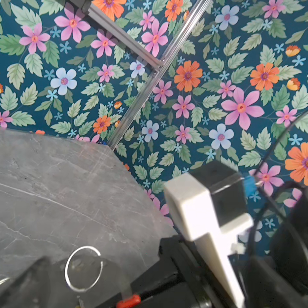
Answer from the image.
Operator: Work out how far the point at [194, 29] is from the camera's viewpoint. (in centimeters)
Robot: The point at [194, 29] sits about 87.9cm away.
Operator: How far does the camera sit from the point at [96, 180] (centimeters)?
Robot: That's 71.8cm.
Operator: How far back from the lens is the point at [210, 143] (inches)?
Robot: Its depth is about 32.3in.
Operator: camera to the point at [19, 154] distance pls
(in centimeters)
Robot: Estimated at 58.5cm.
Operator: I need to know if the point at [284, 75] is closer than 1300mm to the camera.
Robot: yes
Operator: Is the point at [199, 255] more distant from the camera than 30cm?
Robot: no
